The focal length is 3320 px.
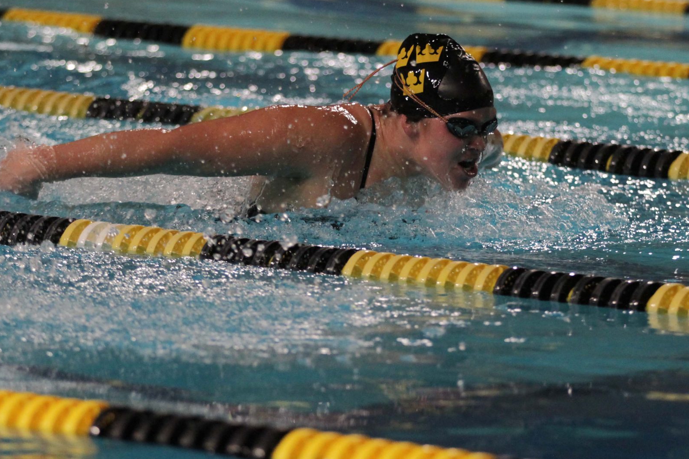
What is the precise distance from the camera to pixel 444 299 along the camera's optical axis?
7.15 m

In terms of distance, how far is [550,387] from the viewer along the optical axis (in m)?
6.10

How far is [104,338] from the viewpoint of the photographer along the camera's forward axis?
6.44 metres

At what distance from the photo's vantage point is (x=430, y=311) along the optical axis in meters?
6.96

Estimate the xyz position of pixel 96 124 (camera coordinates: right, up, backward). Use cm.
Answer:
(-79, 33, -1056)

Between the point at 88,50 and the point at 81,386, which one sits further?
the point at 88,50

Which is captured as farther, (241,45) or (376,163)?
(241,45)

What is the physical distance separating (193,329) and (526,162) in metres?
3.48

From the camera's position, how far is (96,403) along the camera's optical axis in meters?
5.55

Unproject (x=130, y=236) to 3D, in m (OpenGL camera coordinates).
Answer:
(-0.50, -0.02, -7.77)

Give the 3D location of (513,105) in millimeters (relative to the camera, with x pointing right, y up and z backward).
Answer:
(589, 433, -11590)

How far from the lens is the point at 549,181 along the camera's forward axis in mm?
9493

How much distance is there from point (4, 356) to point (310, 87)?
18.7 feet

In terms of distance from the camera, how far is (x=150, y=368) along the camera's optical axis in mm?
6134

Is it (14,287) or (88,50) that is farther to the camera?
(88,50)

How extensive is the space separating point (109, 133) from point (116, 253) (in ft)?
1.40

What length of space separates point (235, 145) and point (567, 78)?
5.12 meters

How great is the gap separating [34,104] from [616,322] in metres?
4.34

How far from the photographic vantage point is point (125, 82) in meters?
11.9

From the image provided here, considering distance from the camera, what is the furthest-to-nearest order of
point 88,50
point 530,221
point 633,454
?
point 88,50, point 530,221, point 633,454

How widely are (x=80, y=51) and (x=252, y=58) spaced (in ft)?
2.19

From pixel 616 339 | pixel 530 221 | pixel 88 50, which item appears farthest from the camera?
pixel 88 50

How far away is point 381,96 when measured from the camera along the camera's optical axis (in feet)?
39.4
